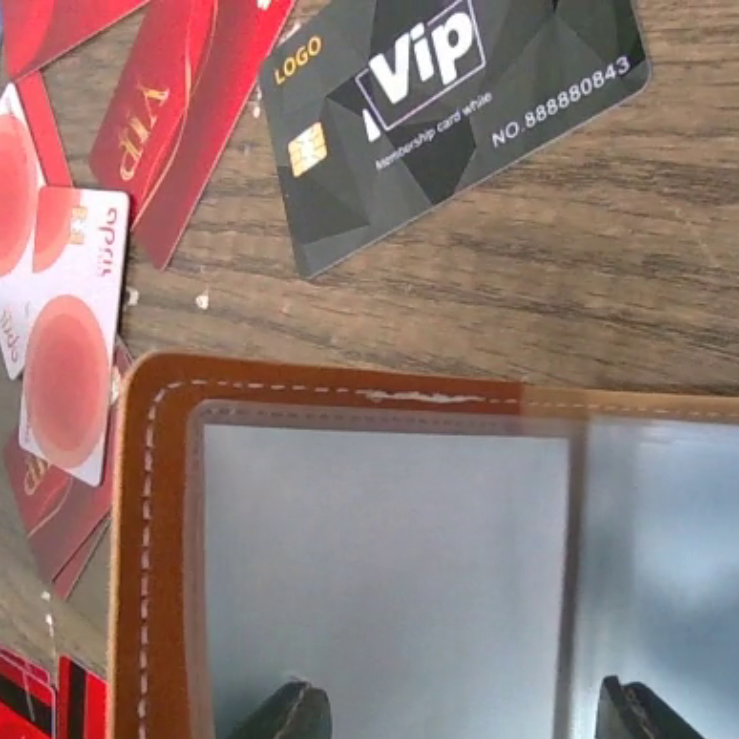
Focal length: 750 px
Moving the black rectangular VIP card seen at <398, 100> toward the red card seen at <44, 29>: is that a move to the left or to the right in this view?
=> Left.
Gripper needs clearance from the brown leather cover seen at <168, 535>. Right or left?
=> Right.
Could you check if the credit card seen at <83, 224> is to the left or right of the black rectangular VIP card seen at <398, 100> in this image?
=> Left.
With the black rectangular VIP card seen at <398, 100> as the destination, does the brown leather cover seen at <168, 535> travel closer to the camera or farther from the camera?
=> Farther.
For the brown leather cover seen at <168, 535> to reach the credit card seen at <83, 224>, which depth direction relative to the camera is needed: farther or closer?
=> Farther.
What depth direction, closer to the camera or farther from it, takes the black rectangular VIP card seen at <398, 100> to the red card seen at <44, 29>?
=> Farther.
